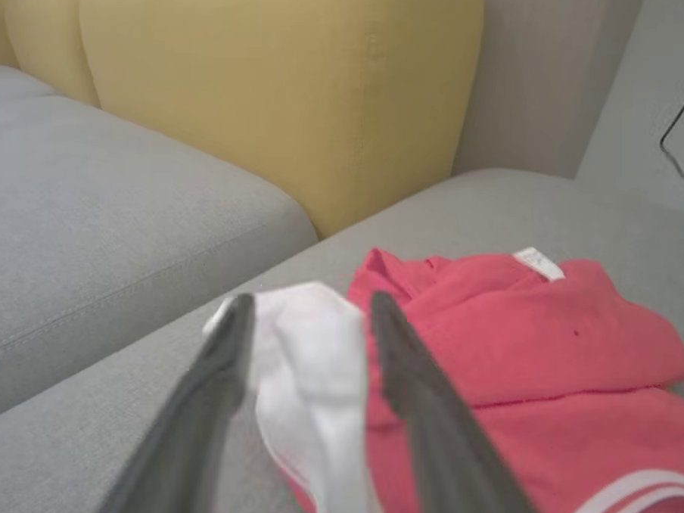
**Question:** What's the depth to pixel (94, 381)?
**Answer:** Maybe 23.3 cm.

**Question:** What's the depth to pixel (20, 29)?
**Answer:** Maybe 152.4 cm.

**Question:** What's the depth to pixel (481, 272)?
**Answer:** Maybe 23.9 cm.

